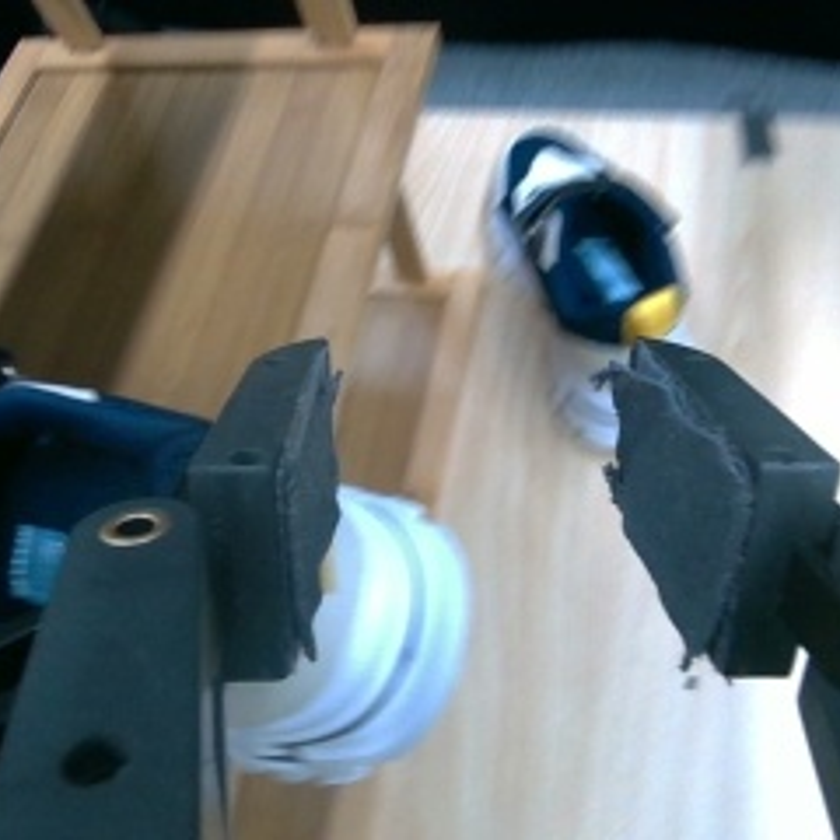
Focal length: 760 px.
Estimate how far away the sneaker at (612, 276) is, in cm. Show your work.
Actual span ≈ 6.9 cm
Endpoints: (548, 298), (674, 256)
Span in pixels = √((674 - 548)² + (298 - 256)²) = 133 px
Depth = focal length · actual span / span in pixels = 760 · 6.9 / 133 = 39.4 cm
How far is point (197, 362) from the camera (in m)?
0.287
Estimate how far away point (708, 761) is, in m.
0.363
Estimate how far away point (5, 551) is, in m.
0.187
